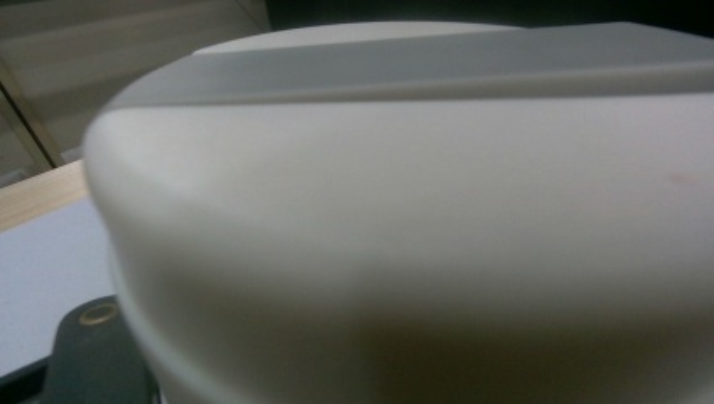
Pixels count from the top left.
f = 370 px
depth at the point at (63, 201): 263 millimetres.
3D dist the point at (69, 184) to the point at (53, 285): 141 millimetres.
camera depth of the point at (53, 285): 173 millimetres.
